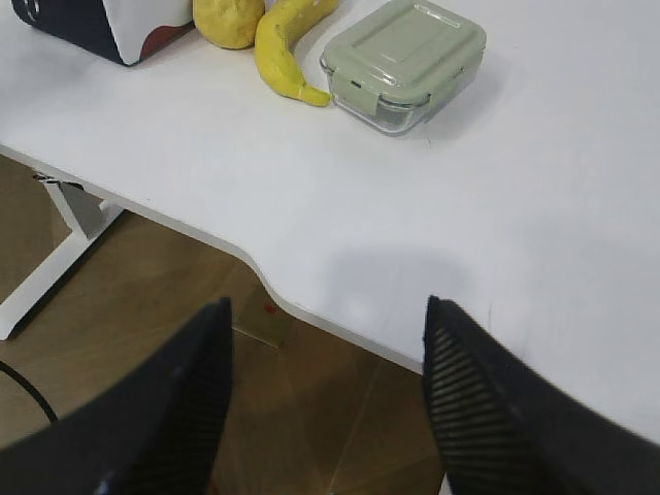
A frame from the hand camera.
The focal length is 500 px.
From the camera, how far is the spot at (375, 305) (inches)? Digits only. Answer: 13.6
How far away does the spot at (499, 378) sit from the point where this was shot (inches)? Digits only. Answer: 3.3
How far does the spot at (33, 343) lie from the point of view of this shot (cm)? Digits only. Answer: 113.6
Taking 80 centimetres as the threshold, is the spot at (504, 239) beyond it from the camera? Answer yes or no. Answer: No.
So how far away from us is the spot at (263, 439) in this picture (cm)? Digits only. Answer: 105.8
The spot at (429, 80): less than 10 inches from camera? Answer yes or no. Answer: No.
